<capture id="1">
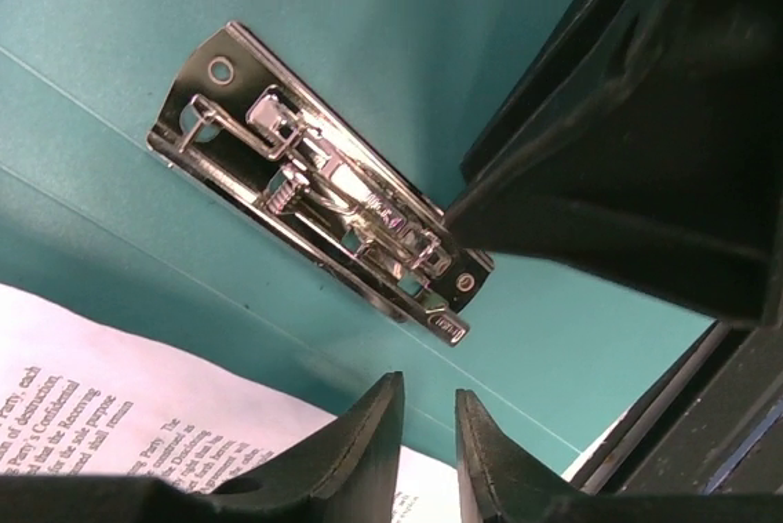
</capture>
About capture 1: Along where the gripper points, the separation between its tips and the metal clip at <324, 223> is 0.030 m.
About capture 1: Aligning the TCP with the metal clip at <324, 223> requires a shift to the left.
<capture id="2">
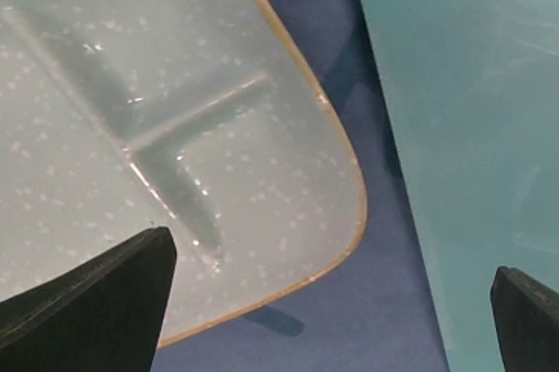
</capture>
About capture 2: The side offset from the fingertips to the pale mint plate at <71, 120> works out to 0.087 m to the left.
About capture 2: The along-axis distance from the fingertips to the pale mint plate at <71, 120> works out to 0.068 m.
